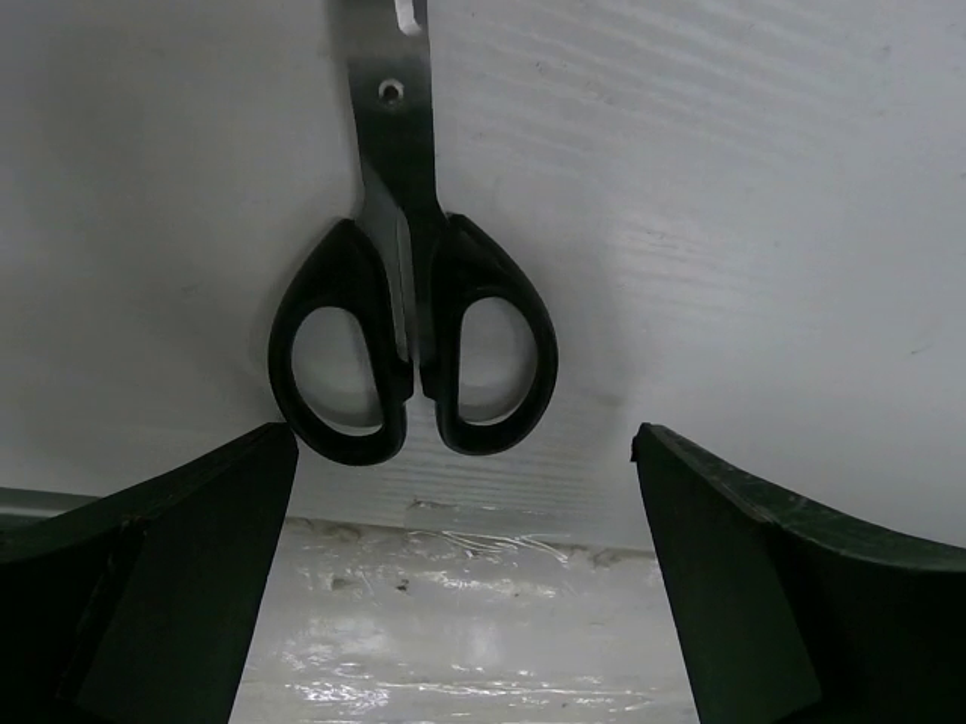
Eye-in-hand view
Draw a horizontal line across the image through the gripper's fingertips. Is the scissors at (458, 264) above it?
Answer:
yes
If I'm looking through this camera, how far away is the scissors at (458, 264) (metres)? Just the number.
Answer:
0.122
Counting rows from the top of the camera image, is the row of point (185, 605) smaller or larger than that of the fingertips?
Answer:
larger
